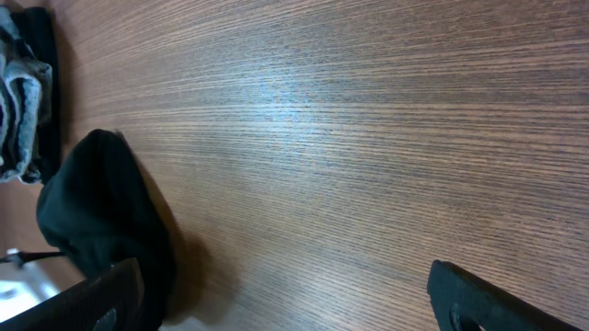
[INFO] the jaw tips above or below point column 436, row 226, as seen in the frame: below
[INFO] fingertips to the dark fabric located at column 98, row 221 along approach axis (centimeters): 17
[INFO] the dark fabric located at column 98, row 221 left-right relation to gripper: left
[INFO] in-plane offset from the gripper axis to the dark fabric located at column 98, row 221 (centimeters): 19 to the left, 10 down
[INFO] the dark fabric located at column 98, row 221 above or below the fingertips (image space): above
